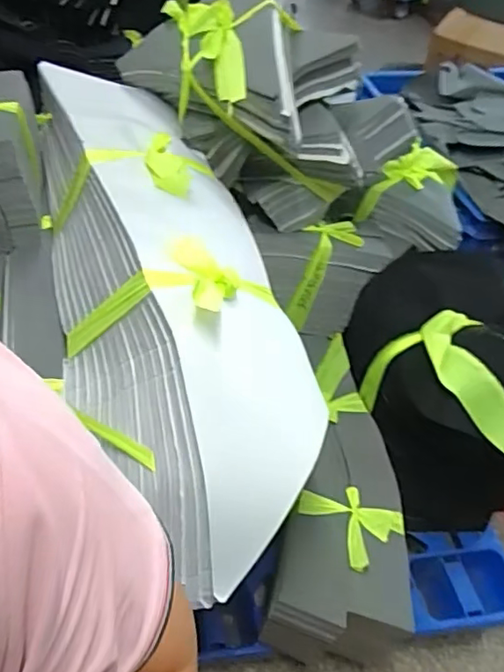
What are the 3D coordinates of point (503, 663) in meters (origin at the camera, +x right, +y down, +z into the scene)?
(0.465, 0.618, 1.143)

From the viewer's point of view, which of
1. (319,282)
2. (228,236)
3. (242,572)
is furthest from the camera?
(319,282)

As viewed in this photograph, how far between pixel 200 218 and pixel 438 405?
1.556 ft

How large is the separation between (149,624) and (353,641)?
762 mm

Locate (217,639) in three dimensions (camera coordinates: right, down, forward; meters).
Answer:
(-0.065, 0.537, 1.001)

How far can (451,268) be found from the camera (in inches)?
42.72

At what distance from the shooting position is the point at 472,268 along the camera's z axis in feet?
3.52

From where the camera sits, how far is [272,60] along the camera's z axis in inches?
34.58

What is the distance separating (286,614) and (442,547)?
1.466ft

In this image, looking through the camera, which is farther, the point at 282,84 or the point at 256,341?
the point at 282,84

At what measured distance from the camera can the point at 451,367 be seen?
93.0 centimetres

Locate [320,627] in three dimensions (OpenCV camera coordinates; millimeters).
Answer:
(96, 430, 856)

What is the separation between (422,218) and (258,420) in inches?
27.81

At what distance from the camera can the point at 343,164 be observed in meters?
1.04

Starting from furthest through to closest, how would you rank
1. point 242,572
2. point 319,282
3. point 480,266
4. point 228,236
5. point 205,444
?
1. point 319,282
2. point 480,266
3. point 228,236
4. point 205,444
5. point 242,572

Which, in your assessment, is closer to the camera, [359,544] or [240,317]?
[240,317]

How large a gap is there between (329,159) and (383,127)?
183mm

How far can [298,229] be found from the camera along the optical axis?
117.9 centimetres

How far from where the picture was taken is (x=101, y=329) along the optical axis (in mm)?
791

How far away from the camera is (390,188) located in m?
1.26

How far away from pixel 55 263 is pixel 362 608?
0.74 metres

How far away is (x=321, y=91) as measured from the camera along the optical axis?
3.404ft

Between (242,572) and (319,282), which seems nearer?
(242,572)
